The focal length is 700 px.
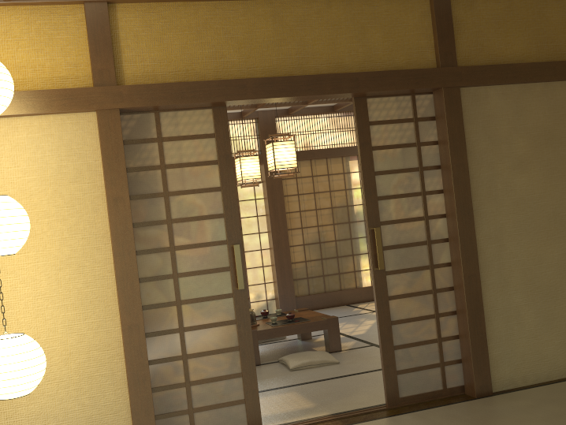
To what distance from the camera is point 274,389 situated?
5.83 metres

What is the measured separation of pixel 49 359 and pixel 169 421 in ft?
2.93

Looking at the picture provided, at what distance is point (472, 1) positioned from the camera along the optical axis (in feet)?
17.1

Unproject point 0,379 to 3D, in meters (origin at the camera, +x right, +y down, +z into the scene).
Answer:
(-1.37, 0.81, 3.32)

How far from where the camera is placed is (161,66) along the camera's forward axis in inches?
176

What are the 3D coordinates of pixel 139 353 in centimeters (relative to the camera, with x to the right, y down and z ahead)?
(-90, 88, 431)

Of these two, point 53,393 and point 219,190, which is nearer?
point 53,393

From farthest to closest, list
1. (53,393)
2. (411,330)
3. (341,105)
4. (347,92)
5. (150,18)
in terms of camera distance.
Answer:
(341,105), (411,330), (347,92), (150,18), (53,393)

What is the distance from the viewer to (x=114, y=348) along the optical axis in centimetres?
431

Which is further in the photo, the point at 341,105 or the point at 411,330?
the point at 341,105

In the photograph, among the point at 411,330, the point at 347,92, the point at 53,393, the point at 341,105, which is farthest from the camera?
the point at 341,105

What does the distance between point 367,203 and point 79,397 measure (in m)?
2.35

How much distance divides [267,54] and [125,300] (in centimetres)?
187

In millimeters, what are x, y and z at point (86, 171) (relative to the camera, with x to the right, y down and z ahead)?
(-1222, -255, 4303)

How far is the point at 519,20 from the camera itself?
17.5ft

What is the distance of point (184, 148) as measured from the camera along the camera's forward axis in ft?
15.2

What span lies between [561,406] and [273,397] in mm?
2147

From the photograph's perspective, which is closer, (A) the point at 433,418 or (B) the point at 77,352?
(B) the point at 77,352

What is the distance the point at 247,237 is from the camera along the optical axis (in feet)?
33.7

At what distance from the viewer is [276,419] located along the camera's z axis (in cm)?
496

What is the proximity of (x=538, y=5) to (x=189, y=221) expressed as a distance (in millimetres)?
3100

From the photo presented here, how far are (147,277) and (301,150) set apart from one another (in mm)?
6193

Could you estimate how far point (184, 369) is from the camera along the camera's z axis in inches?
180
